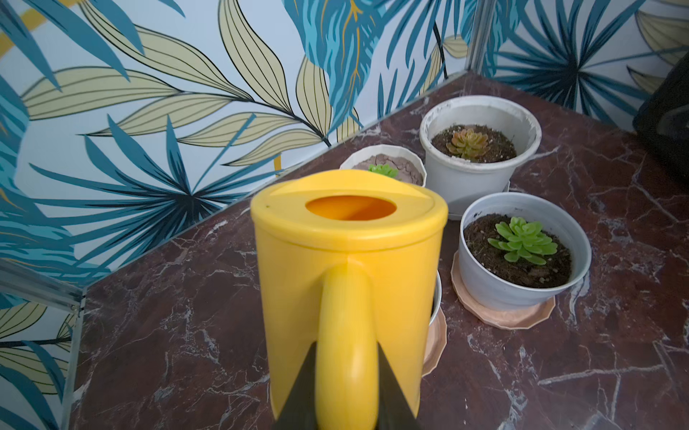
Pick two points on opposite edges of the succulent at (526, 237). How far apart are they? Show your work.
True size ≈ 5.9 cm
Edges: (505, 259), (541, 224)
Size in the image = √((541 - 505)² + (259 - 224)²) = 50 px
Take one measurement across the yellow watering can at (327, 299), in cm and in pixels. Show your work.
True size ≈ 7.5 cm
Edges: (261, 299), (432, 299)
Size in the image = 432 - 261 = 171 px
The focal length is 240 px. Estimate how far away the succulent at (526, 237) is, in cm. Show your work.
Depth = focal length · true size / size in the image = 240 · 5.9 / 50 = 28.3 cm
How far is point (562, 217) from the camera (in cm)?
29.4
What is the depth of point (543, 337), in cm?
32.7
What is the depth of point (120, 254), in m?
0.536
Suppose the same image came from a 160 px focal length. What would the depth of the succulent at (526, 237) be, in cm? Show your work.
Depth = focal length · true size / size in the image = 160 · 5.9 / 50 = 18.9 cm
